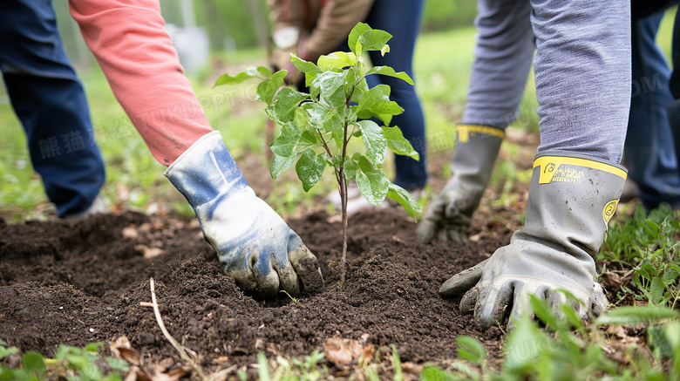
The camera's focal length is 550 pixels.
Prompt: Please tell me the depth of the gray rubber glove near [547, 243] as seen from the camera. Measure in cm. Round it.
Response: I'd say 64 centimeters.

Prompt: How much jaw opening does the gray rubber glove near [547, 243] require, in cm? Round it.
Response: That'd be about 12 centimeters.

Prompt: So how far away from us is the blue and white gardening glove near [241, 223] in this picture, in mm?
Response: The camera is 683 millimeters from the blue and white gardening glove near [241, 223].

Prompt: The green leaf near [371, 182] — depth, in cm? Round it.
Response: It's roughly 63 centimeters from the lens.

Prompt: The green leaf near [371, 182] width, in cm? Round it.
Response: Looks like 3 centimeters.

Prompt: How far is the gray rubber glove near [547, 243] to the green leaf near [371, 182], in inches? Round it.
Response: About 9 inches apart.

